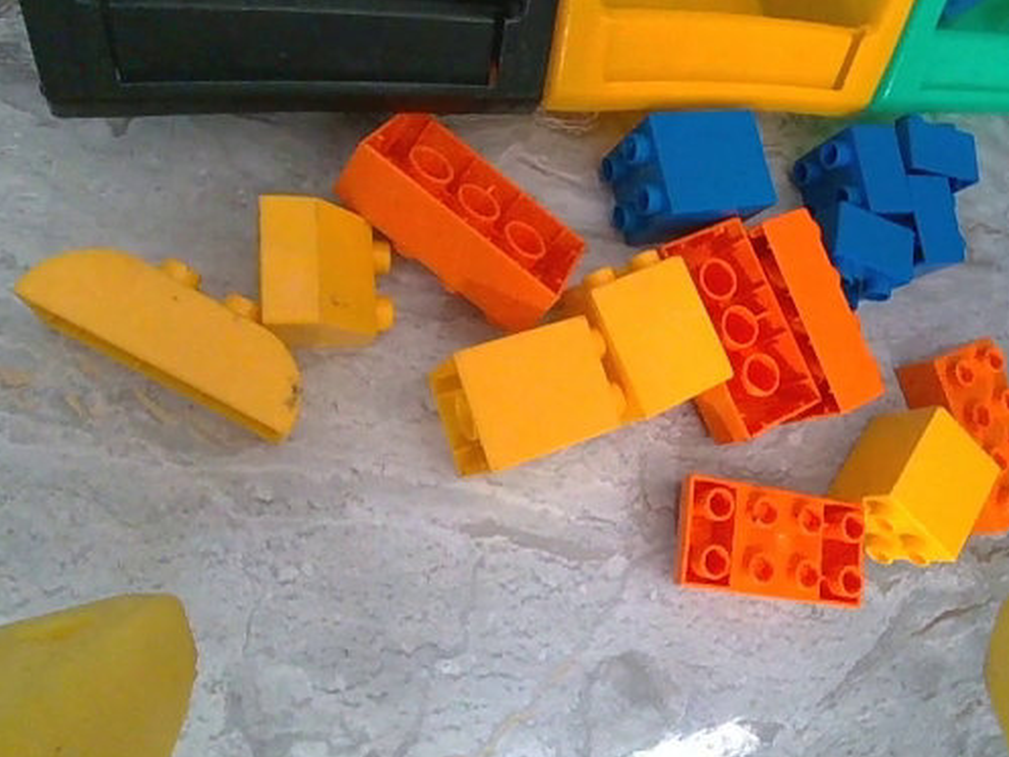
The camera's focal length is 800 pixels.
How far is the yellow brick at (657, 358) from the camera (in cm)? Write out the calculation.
Real size ~ 3.9 cm
Opposite edges: (620, 276), (678, 404)
Size in pixels = sqrt((678 - 620)**2 + (404 - 276)**2) = 141 px
Distance from the camera = focal length * real size / size in pixels = 800 * 3.9 / 141 = 22.1 cm
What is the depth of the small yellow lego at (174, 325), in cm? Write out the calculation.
Real size ~ 5.9 cm
Opposite edges: (50, 260), (300, 391)
Size in pixels = sqrt((300 - 50)**2 + (391 - 260)**2) = 282 px
Distance from the camera = focal length * real size / size in pixels = 800 * 5.9 / 282 = 16.7 cm
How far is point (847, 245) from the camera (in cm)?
25.6
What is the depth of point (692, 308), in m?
0.227
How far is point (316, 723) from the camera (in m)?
0.198
